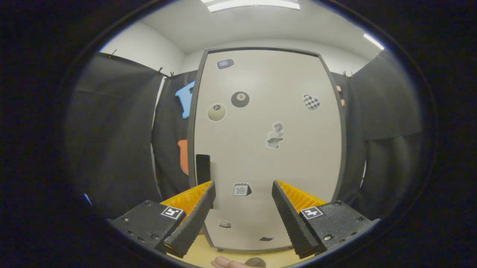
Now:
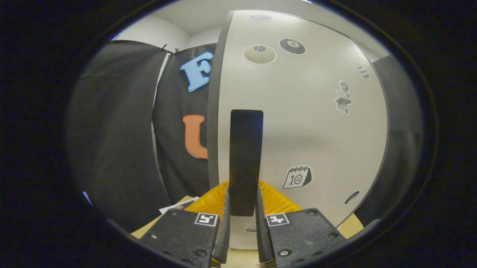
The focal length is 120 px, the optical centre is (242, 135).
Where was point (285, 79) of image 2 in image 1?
[233, 129]
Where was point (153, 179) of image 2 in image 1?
[152, 193]
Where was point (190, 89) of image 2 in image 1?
[183, 116]
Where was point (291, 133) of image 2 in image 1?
[236, 165]
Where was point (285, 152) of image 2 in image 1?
[232, 177]
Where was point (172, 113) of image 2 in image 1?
[169, 137]
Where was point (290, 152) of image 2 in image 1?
[236, 177]
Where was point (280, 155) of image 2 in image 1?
[229, 178]
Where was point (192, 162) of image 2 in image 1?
[186, 180]
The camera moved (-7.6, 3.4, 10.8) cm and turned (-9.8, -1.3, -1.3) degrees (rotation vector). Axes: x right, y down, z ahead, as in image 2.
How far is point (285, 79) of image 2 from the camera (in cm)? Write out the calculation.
In image 1: (233, 129)
Lens distortion: too large to triangulate
Estimated depth ≈ 14.8 cm
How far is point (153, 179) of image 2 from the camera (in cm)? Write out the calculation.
In image 1: (152, 193)
Lens distortion: too large to triangulate
Estimated depth ≈ 70.0 cm
